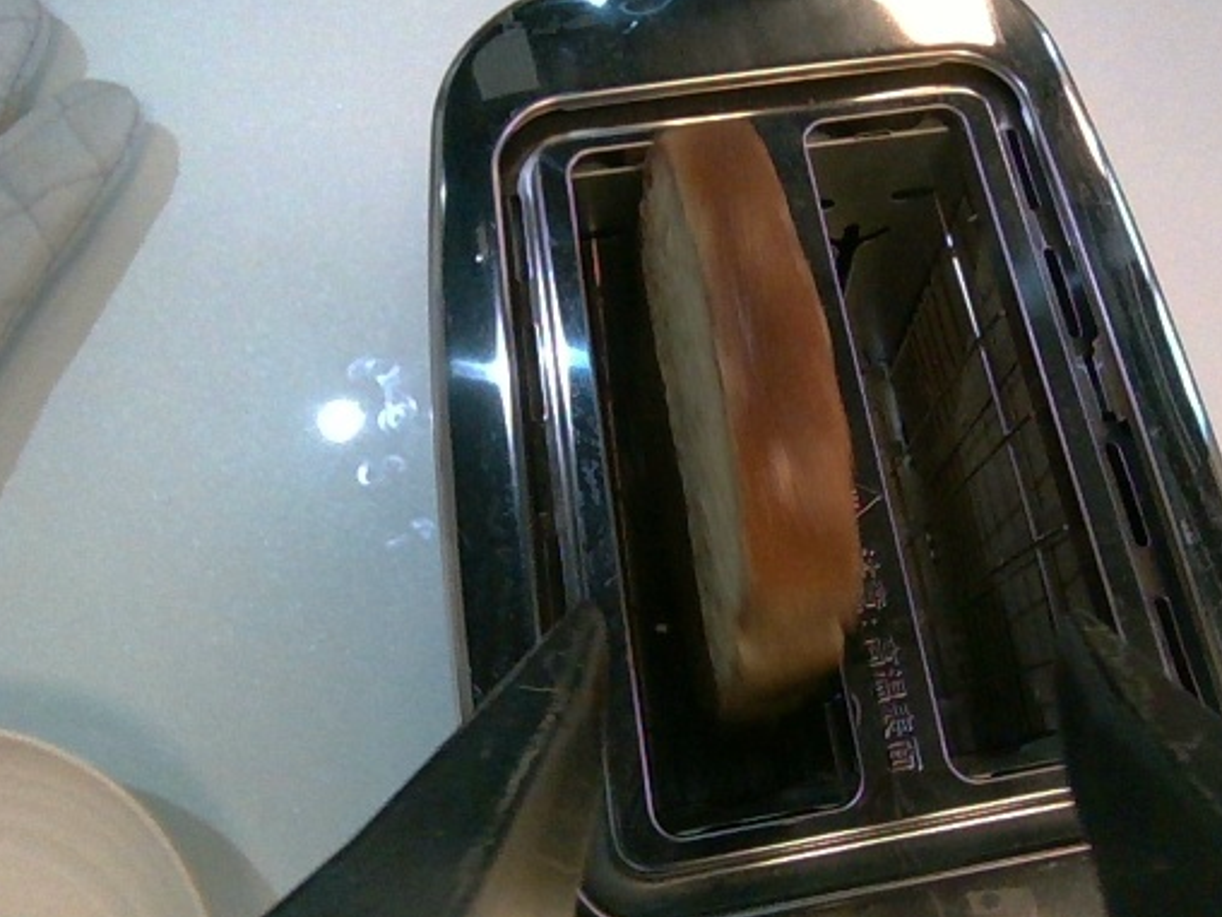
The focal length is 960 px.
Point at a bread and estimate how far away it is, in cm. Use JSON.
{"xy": [749, 417], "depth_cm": 15.6}
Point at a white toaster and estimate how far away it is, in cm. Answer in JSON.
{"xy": [475, 318], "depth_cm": 19.8}
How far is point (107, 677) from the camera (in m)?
0.35
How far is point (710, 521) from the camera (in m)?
0.17
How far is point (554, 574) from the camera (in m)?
0.18
